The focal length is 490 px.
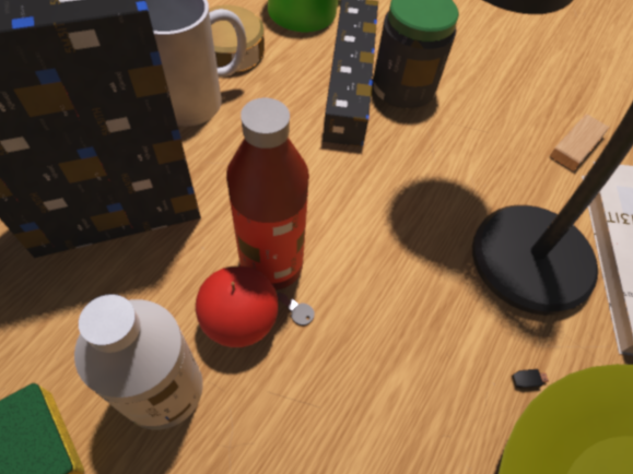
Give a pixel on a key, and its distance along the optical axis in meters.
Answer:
[297,310], 0.434 meters

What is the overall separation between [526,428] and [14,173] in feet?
1.414

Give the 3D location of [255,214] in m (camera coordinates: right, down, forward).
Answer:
(-0.043, -0.015, 0.347)

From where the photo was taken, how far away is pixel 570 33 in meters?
0.681

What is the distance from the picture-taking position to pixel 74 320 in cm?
42.0

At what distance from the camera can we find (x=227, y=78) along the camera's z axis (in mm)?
593

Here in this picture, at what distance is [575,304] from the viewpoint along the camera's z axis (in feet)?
1.444

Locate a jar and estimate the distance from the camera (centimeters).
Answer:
[414, 46], 51.0 centimeters

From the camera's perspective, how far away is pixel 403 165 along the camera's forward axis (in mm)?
537

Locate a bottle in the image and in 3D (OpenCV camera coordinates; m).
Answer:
(269, 193), at (-0.032, -0.028, 0.333)

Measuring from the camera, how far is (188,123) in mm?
546

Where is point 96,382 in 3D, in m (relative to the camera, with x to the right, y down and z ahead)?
(-0.132, 0.087, 0.290)

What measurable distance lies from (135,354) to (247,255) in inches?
5.49

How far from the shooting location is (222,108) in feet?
1.856

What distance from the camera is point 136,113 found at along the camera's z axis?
14.10 inches

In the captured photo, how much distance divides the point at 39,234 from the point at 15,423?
15.9cm
